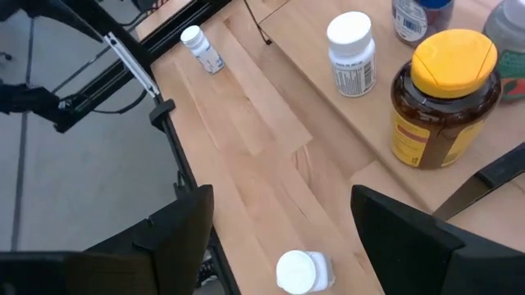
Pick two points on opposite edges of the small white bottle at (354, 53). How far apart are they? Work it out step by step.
Real size ≈ 4.7 cm
Endpoints: (330, 56), (374, 51)
Size in the image = √((374 - 330)² + (56 - 51)²) = 44 px
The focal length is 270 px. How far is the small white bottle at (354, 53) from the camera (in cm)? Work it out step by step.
Distance from the camera = focal length × real size / size in the image = 270 × 4.7 / 44 = 28.8 cm
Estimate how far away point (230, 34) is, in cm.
55.9
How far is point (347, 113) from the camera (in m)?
0.339
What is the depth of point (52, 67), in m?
2.906
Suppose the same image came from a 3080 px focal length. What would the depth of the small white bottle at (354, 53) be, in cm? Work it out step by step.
Distance from the camera = focal length × real size / size in the image = 3080 × 4.7 / 44 = 329.0 cm
